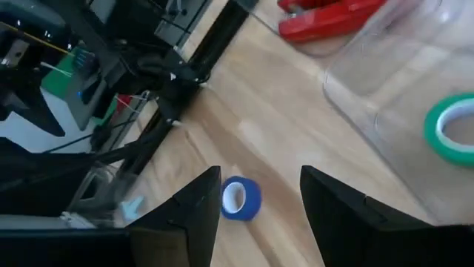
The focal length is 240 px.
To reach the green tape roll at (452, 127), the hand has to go right.
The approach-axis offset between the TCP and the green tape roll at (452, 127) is 4.5 inches.
